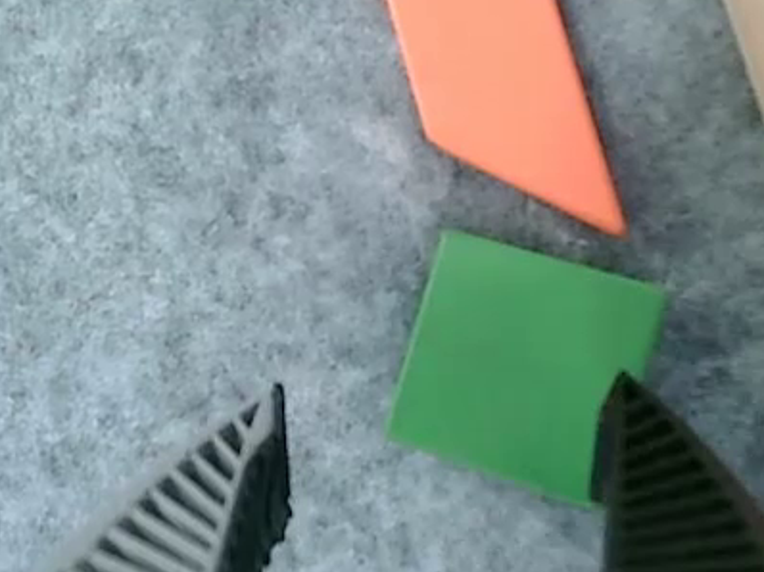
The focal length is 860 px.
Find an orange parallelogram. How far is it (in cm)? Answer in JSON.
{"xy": [490, 48], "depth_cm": 13.7}
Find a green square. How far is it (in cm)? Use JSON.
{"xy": [525, 367], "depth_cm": 13.4}
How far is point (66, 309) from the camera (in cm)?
16.7
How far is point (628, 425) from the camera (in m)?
0.112
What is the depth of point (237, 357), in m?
0.157
